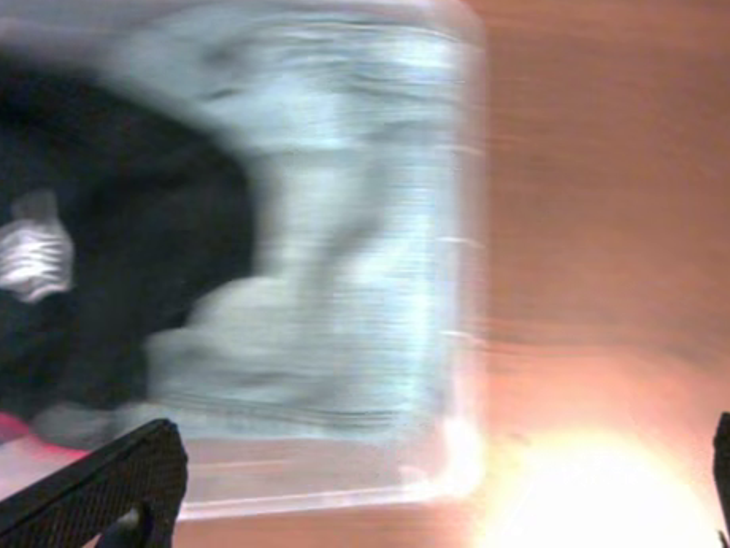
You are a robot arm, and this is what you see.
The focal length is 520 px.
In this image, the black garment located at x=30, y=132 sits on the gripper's left.
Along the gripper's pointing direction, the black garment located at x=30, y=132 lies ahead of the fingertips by 0.19 m.
